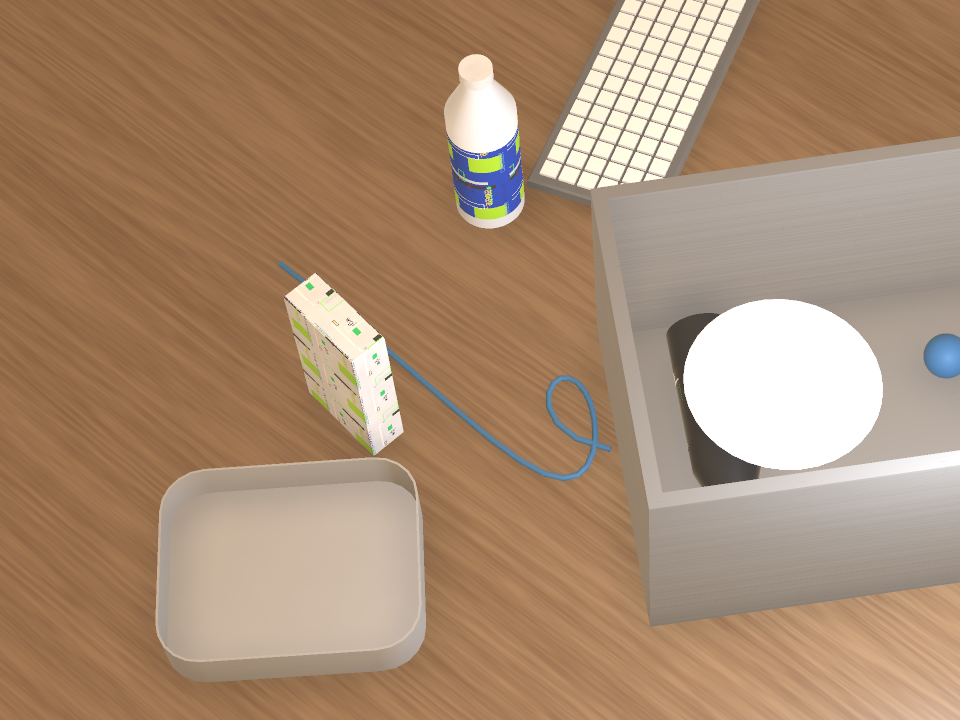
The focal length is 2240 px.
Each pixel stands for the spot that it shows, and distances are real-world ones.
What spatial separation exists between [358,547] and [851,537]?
431 millimetres

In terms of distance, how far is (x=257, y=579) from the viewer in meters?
1.937

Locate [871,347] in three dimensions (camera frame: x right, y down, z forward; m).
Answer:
(0.351, -0.011, 2.012)

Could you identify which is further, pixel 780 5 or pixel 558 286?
pixel 780 5

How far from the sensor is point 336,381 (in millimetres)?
1930

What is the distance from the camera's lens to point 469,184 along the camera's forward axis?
80.83 inches

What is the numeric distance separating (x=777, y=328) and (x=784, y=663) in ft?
0.961

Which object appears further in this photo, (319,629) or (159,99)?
(159,99)

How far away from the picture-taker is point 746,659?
6.140 ft

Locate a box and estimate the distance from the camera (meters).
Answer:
(344, 363), 1.872 meters

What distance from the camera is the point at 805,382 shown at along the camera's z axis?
193.0 centimetres

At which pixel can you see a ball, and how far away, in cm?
[943,355], 196.1 cm

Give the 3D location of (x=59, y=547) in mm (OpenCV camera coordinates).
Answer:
(-369, 164, 1969)

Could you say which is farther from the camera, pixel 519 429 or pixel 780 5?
pixel 780 5

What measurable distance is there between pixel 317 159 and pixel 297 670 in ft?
1.754

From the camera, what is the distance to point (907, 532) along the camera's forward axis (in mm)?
1796

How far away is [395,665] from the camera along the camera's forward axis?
6.184ft

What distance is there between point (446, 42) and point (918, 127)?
0.469 meters

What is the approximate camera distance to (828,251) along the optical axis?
6.437 ft
